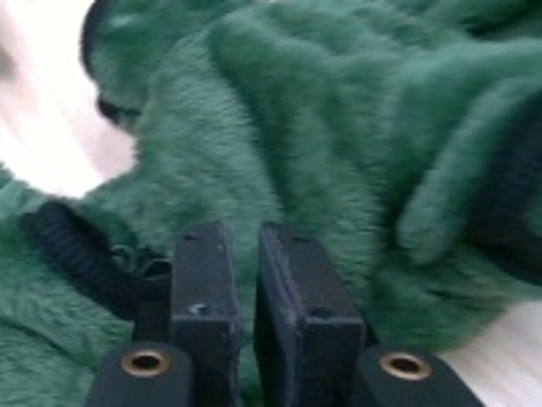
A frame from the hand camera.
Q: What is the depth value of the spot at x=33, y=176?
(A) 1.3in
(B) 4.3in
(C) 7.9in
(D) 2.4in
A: (C)
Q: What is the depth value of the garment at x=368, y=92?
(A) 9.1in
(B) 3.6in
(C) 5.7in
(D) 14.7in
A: (C)
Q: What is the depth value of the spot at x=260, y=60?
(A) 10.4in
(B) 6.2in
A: (B)
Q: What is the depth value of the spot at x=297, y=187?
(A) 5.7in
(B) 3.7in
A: (A)
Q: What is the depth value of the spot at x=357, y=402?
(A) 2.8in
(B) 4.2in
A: (A)
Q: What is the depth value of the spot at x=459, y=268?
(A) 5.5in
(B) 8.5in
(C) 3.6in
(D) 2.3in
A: (A)
